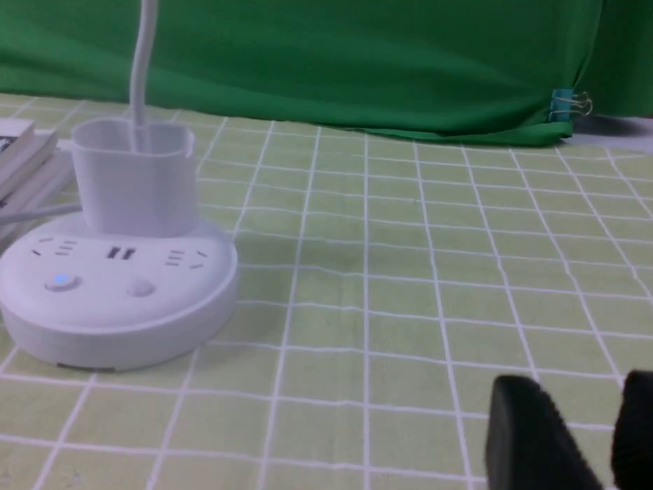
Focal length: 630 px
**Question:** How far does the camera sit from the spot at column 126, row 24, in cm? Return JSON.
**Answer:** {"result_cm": 64}

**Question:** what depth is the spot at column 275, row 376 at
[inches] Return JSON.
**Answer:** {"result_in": 14}

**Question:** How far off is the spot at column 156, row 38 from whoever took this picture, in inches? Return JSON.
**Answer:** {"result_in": 25}

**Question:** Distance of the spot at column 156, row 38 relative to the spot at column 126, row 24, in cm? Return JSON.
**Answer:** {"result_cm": 3}

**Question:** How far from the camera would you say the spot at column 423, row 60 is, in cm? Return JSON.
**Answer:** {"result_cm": 64}

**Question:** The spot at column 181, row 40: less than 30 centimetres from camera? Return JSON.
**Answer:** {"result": false}

